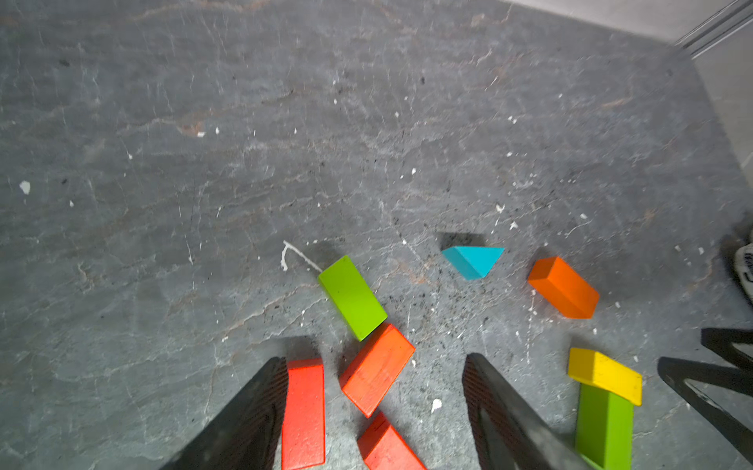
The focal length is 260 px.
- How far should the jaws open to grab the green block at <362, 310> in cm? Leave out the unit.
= 2.9
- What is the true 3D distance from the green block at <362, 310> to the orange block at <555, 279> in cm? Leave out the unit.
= 20.3
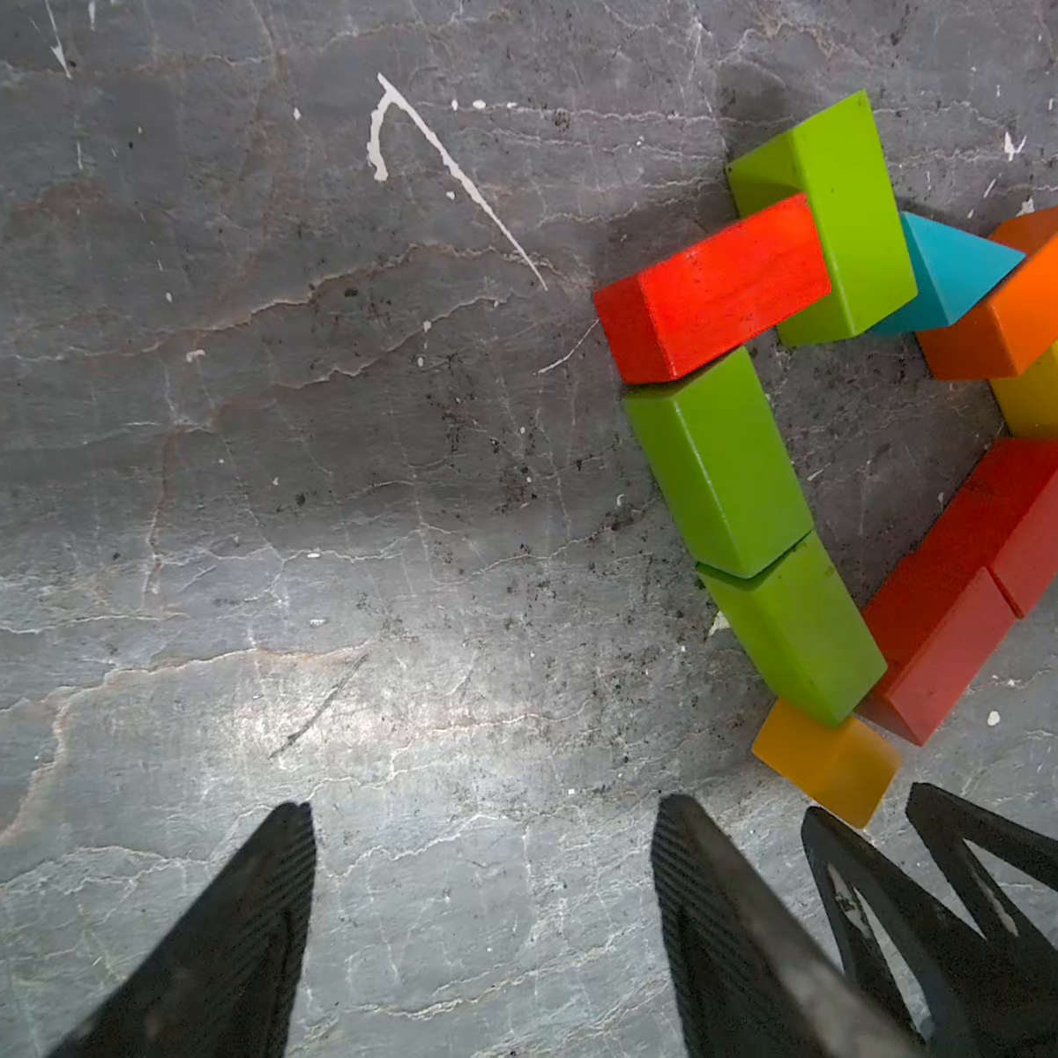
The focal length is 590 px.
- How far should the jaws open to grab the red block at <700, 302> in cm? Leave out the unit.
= 2.9
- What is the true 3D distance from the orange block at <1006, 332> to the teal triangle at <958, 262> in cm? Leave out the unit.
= 3.2
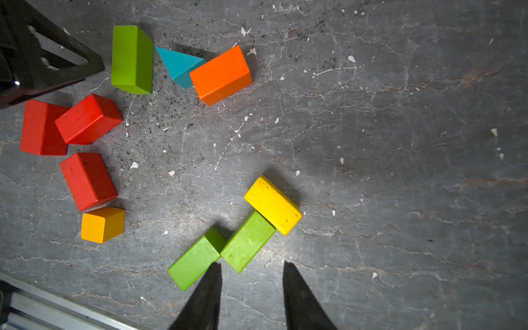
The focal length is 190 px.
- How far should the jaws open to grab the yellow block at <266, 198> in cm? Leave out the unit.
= 3.0
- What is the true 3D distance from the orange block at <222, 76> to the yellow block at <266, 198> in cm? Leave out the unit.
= 12.7
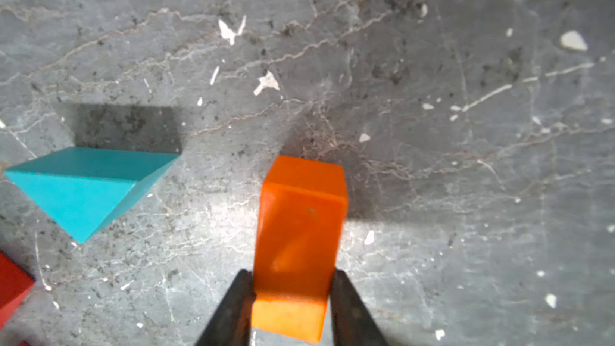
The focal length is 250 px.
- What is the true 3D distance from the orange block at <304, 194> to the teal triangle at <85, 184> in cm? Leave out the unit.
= 8.1
